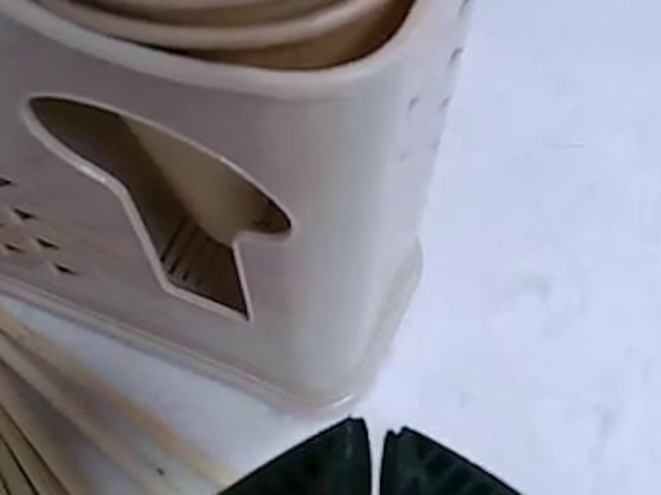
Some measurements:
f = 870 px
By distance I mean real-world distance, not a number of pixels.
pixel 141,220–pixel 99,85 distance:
5.4 cm
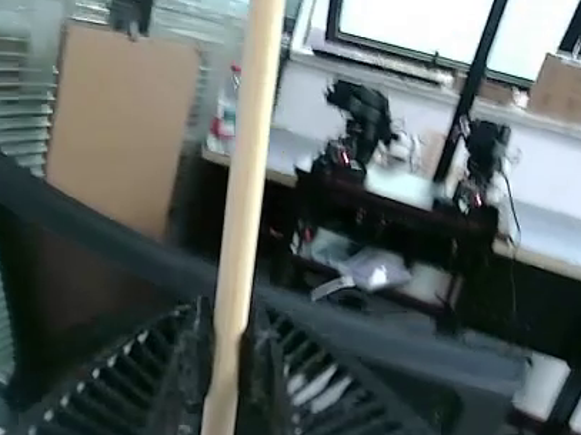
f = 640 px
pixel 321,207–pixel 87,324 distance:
69.0 cm
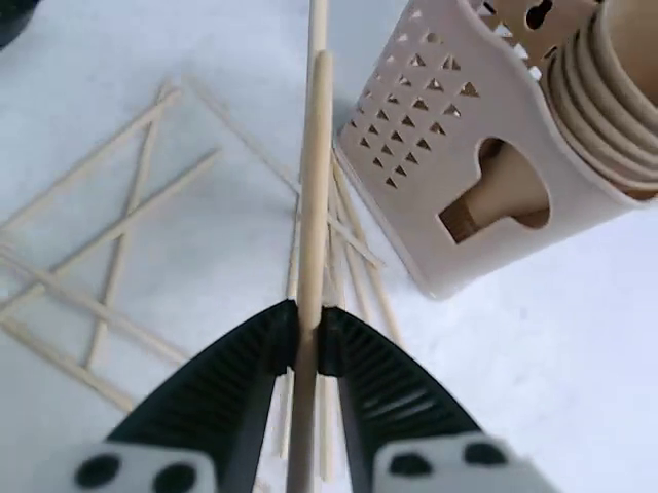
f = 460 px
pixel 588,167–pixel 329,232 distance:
16.7 cm
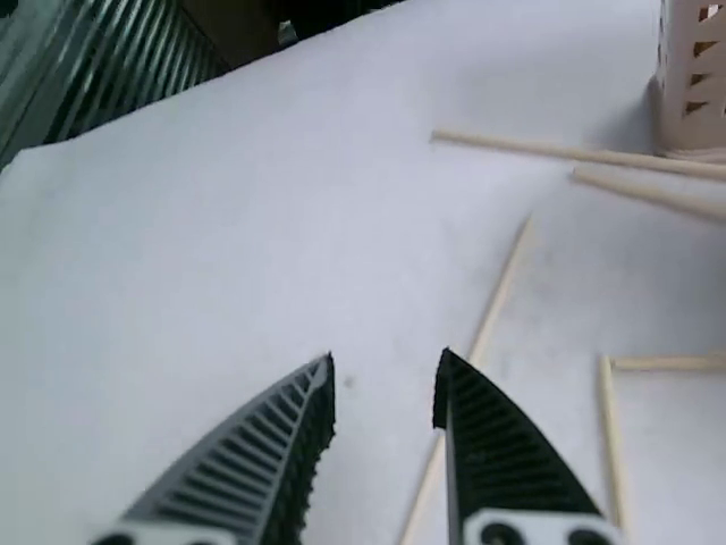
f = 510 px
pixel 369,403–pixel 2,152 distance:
60.9 cm
